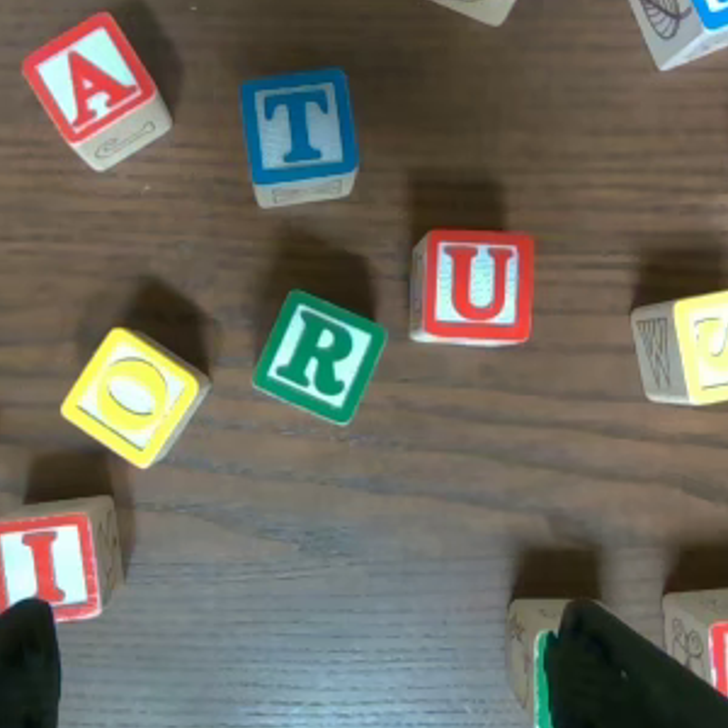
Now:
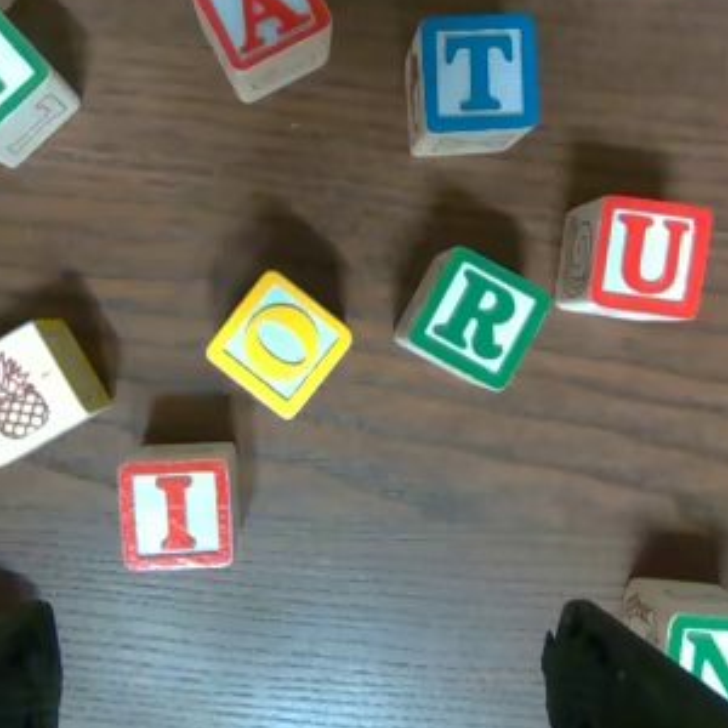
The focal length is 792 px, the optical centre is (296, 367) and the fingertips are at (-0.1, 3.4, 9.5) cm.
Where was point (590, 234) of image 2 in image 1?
[422, 267]
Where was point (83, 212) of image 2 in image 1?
out of view
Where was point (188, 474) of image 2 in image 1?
[52, 529]
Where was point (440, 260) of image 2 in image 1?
[283, 304]
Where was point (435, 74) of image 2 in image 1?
[257, 130]
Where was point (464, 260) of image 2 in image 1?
[300, 303]
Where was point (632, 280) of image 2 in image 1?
[462, 308]
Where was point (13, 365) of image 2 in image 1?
out of view
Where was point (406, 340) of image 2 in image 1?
[254, 383]
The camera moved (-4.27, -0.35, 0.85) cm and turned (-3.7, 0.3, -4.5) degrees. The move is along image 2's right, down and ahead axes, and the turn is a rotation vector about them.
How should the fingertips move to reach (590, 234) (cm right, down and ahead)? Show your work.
Same point in image 1: (422, 267)
Lens distortion: small
With the camera's turn undone = (422, 267) rotated by (3.7, -0.3, 4.5) degrees = (429, 225)
Disparity in x = 429 - 590 = -161 px
Pixels from centre = 429 - 296 = 133 px
Depth = (focal length * move right - pixels from centre * move ahead) / disparity = (792 * (-4.27) - 133 * 0.85) / (-161) = (-3381.84 - 113.05) / (-161) = -3494.89 / (-161) = 21.7 cm
Right of the camera = (x - centre x) * depth / focal length = (590 - 296) * 21.7 / 792 = 8.1 cm
Down from the camera = (y - centre y) * depth / focal length = (234 - 367) * 21.7 / 792 = -3.6 cm
Offset = (right, down, depth) - fingertips = (8.1, -3.6, 21.7) - (-0.1, 3.4, 9.5) = (8.2, -7.0, 12.2) cm
If I closed now, would that point be between the fingertips? no
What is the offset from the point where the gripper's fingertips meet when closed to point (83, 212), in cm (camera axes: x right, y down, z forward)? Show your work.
Same point in image 1: out of view, so can't triangulate
Estimated depth ≈ 23.8 cm
Right of the camera = (x - centre x) * depth / focal length = (83 - 296) * 23.8 / 792 = -6.4 cm
Down from the camera = (y - centre y) * depth / focal length = (212 - 367) * 23.8 / 792 = -4.7 cm
Offset = (right, down, depth) - fingertips = (-6.4, -4.7, 23.8) - (-0.1, 3.4, 9.5) = (-6.3, -8.1, 14.3) cm
If I closed now, would that point be between the fingertips? no
